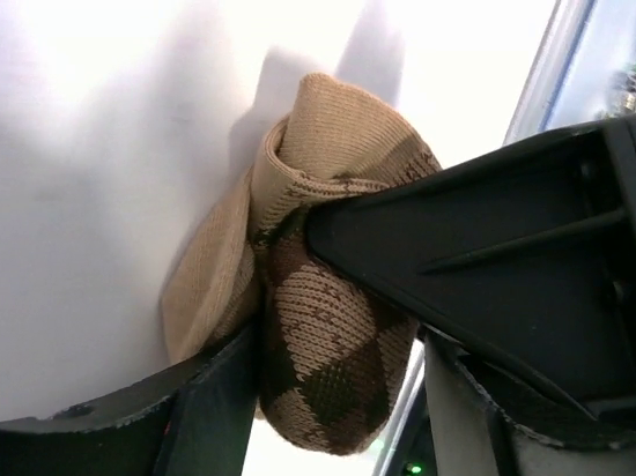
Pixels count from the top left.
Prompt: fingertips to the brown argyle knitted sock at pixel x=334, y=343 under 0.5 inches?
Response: no

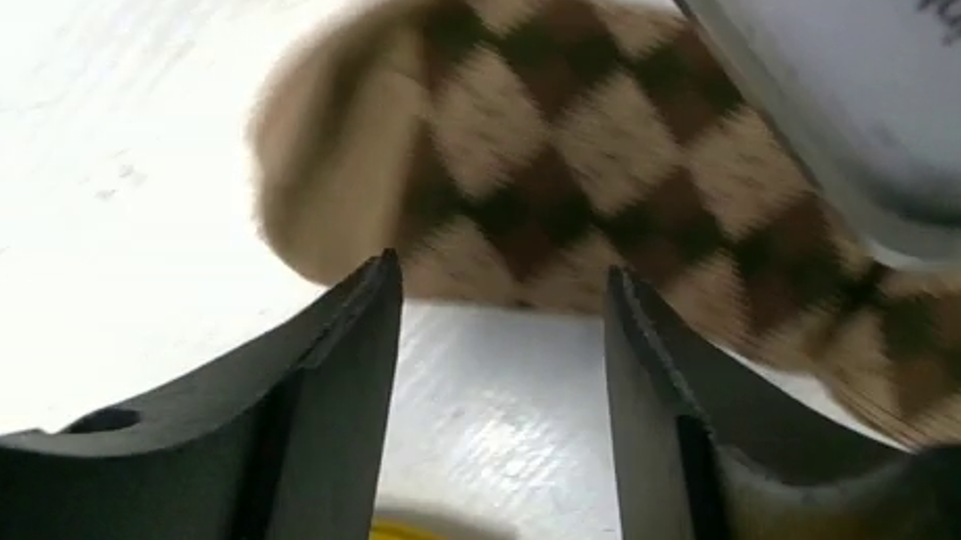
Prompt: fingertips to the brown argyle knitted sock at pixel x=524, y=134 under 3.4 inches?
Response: yes

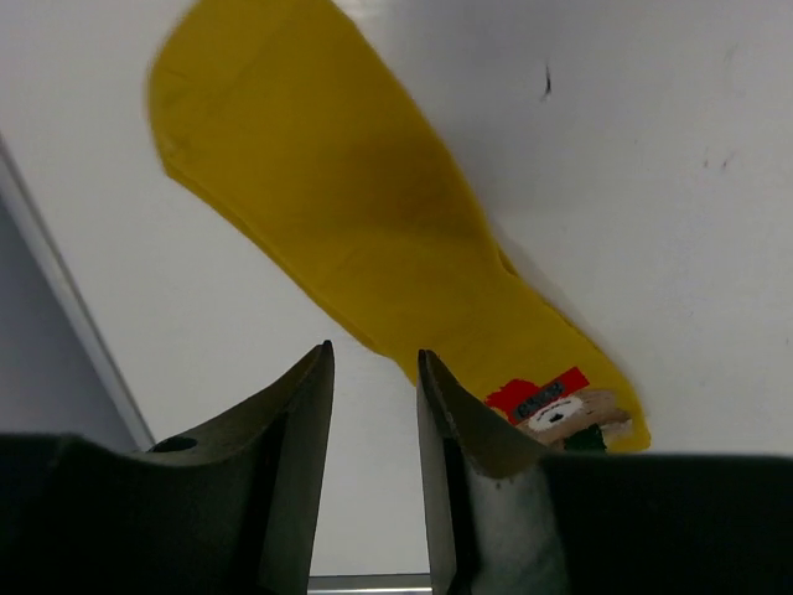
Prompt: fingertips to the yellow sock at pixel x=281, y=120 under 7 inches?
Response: yes

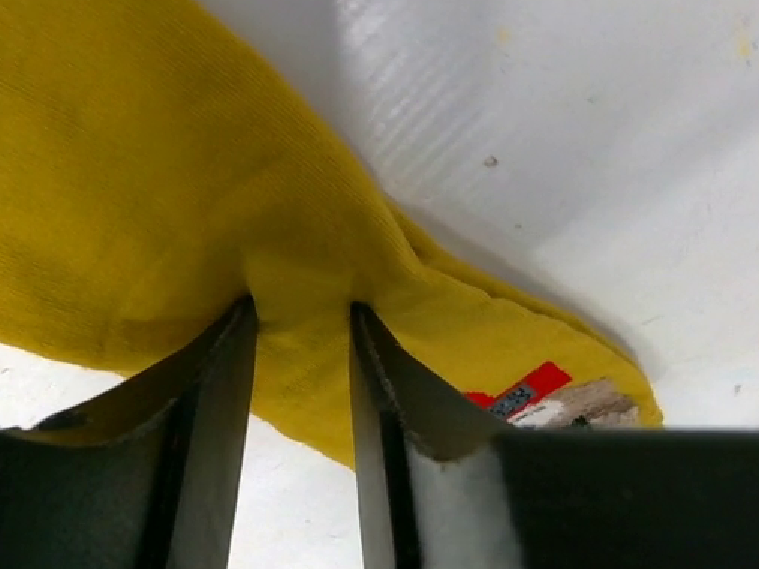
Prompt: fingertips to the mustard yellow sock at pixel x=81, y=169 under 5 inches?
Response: yes

